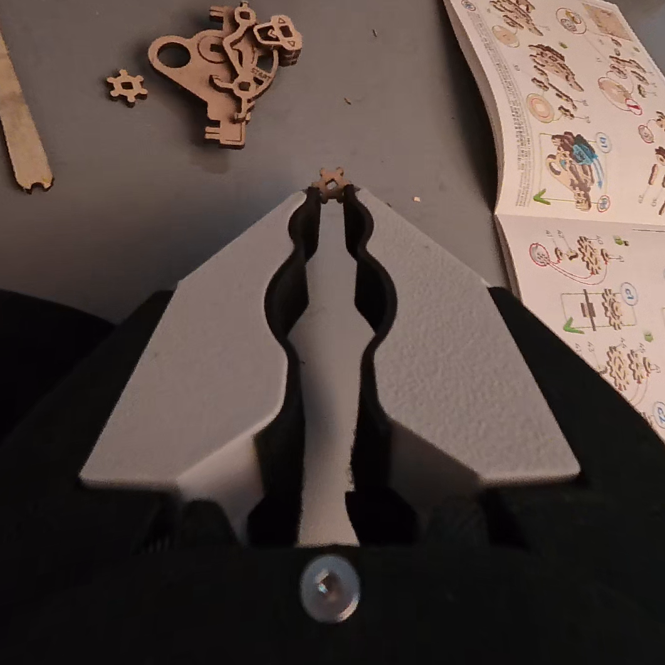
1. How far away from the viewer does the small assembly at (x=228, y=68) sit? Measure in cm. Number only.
15.3
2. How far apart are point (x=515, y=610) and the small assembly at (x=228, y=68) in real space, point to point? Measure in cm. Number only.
15.9
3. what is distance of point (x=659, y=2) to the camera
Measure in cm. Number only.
30.0
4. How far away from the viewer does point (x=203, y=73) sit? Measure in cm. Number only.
15.0
